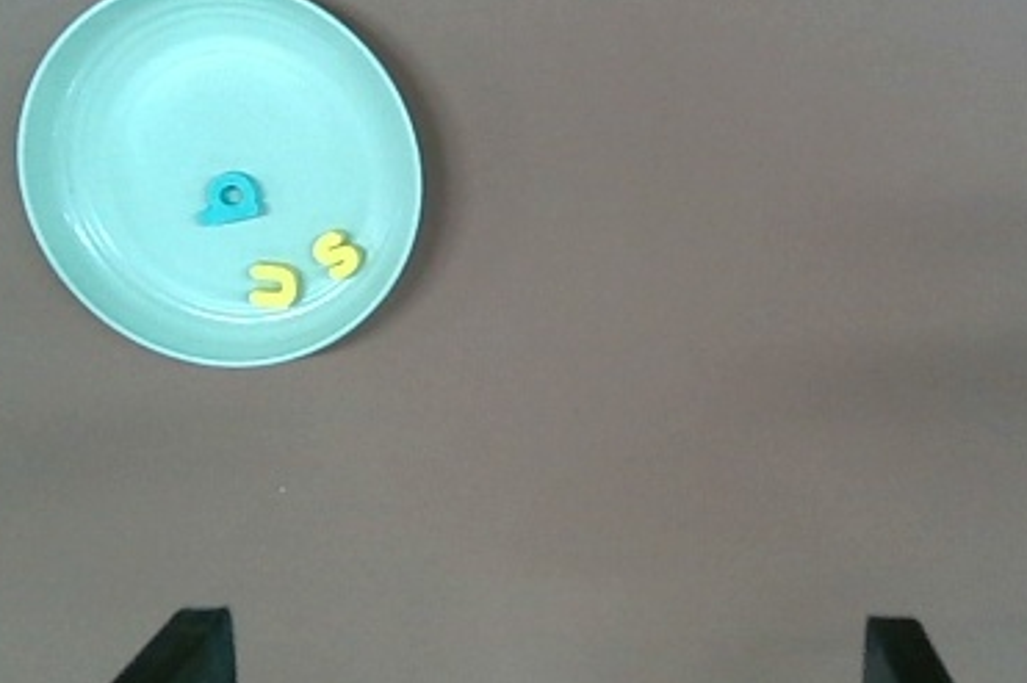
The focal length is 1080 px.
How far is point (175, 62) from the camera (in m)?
0.53
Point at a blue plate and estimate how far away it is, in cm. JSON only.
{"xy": [214, 128], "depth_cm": 54.4}
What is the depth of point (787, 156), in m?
0.56
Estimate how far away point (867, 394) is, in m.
0.60
